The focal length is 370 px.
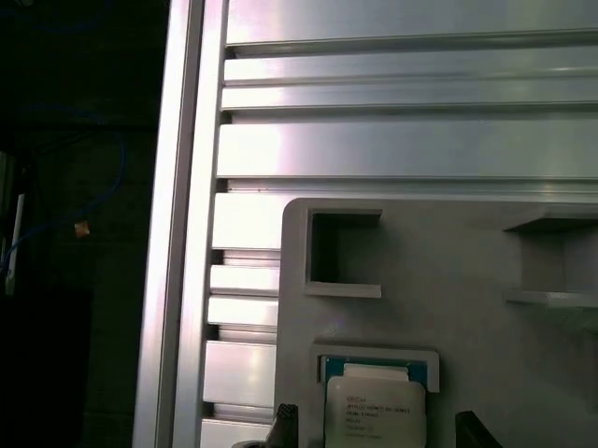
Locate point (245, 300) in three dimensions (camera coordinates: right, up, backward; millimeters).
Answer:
(-28, -36, -190)

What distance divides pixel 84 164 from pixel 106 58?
34.4 cm

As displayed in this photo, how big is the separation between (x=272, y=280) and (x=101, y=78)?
123.2 centimetres

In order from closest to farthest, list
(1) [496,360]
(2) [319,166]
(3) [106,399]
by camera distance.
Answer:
(1) [496,360]
(2) [319,166]
(3) [106,399]

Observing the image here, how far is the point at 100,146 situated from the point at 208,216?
1.110 m

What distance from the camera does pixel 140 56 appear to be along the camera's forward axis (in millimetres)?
1141

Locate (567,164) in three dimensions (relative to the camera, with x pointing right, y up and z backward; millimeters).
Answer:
(138, 33, -188)

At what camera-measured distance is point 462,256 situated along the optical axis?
0.163 m

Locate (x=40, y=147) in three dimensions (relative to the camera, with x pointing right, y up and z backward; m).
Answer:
(-0.801, 0.256, -1.135)

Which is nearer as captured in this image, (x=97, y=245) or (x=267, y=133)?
(x=267, y=133)

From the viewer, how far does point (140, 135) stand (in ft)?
3.658

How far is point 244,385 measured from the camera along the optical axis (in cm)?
18.5

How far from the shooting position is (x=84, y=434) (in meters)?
1.067

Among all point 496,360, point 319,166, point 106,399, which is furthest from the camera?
point 106,399

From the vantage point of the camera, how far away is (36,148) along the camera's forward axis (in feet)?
3.724

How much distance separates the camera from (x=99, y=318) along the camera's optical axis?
1.084 meters

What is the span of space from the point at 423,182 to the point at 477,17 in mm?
94

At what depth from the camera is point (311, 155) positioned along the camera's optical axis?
19.3 centimetres

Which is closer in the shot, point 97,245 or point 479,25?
point 479,25

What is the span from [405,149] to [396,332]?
0.092 metres

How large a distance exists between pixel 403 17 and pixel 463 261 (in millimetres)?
133

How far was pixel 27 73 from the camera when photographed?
1.158 m
